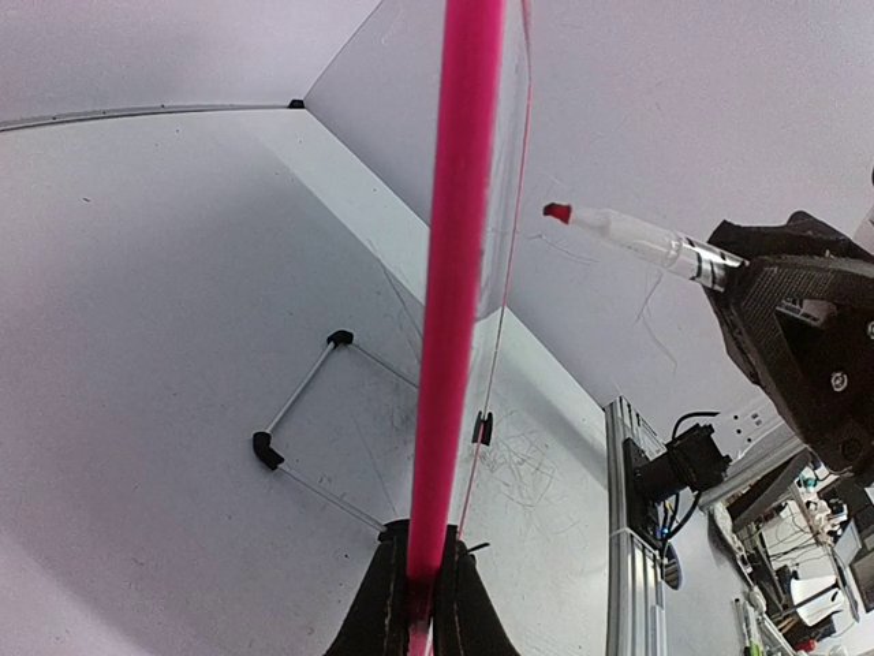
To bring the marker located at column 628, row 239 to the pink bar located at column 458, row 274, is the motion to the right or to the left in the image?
left

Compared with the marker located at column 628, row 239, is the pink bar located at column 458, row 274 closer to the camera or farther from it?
closer

